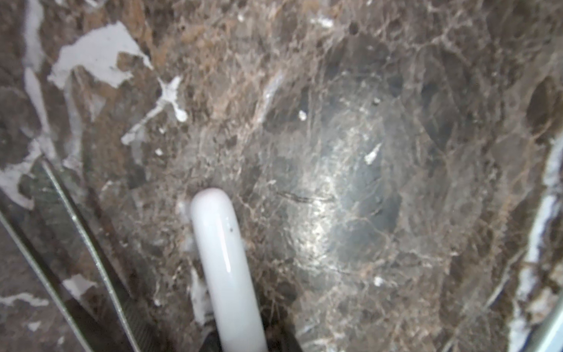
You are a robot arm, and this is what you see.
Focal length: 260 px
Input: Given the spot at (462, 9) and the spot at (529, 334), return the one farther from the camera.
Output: The spot at (529, 334)
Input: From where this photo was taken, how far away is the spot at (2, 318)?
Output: Roughly 76 millimetres
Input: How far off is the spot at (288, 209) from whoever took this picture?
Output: Roughly 89 millimetres
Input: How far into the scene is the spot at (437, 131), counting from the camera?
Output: Roughly 94 millimetres
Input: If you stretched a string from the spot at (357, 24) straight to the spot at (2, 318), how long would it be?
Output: Roughly 149 millimetres
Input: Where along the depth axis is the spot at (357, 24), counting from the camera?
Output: Roughly 85 millimetres
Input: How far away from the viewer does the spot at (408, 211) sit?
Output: Roughly 97 millimetres
